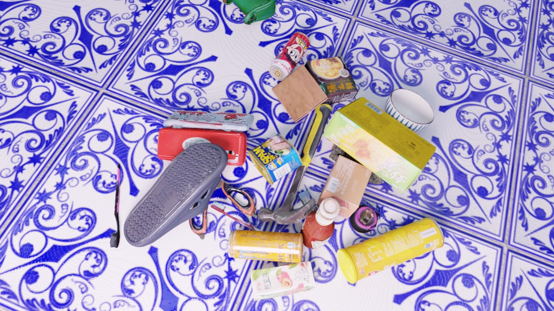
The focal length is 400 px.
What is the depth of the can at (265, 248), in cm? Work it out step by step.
Edges: (228, 244), (302, 248)
Real size ≈ 14.9 cm
Apparent size = √((302 − 228)² + (248 − 244)²) = 74 px
Distance from the camera = focal length × real size ÷ apparent size = 400 × 14.9 ÷ 74 = 80.5 cm
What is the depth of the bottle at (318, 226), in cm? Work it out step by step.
Edges: (327, 198), (311, 248)
Real size ≈ 10.2 cm
Apparent size = √((327 − 311)² + (248 − 198)²) = 52 px
Distance from the camera = focal length × real size ÷ apparent size = 400 × 10.2 ÷ 52 = 78.5 cm
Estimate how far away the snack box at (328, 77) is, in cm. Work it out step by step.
Edges: (321, 58), (345, 101)
Real size ≈ 12.3 cm
Apparent size = √((345 − 321)² + (101 − 58)²) = 49 px
Distance from the camera = focal length × real size ÷ apparent size = 400 × 12.3 ÷ 49 = 100.4 cm
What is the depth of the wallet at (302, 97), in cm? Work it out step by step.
Edges: (286, 77), (312, 110)
Real size ≈ 10.3 cm
Apparent size = √((312 − 286)² + (110 − 77)²) = 42 px
Distance from the camera = focal length × real size ÷ apparent size = 400 × 10.3 ÷ 42 = 98.1 cm
